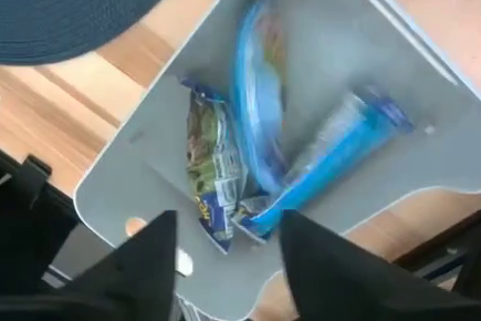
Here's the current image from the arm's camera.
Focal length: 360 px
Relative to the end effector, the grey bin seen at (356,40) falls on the right.
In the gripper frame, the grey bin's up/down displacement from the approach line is 2.0 inches up.
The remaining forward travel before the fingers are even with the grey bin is 4.8 inches.
